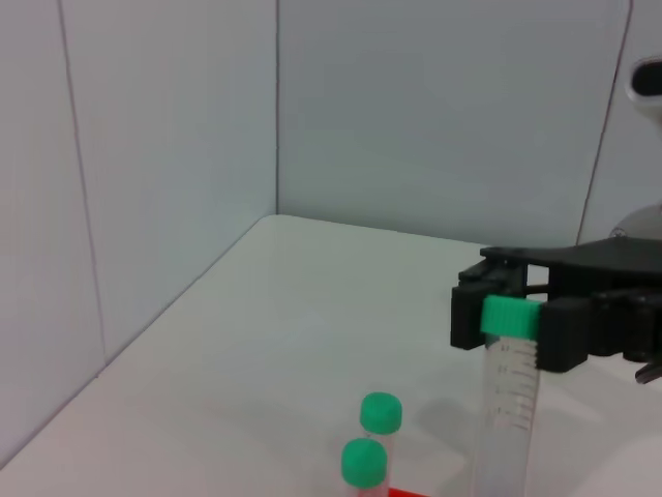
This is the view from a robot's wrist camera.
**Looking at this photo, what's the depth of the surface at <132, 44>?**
In camera coordinates, the surface at <132, 44> has a depth of 45.8cm.

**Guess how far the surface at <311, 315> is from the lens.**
The distance from the camera to the surface at <311, 315> is 60.7cm.

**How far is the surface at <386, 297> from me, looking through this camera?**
The distance from the camera to the surface at <386, 297> is 64.4cm.

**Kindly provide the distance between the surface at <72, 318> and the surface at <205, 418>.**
The distance separating the surface at <72, 318> and the surface at <205, 418> is roughly 12.0cm.

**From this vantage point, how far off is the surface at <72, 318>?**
The distance between the camera and the surface at <72, 318> comes out to 45.7cm.

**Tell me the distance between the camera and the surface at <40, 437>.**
The surface at <40, 437> sits 44.0cm from the camera.

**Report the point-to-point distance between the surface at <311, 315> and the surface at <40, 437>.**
The vector from the surface at <311, 315> to the surface at <40, 437> has a length of 25.7cm.

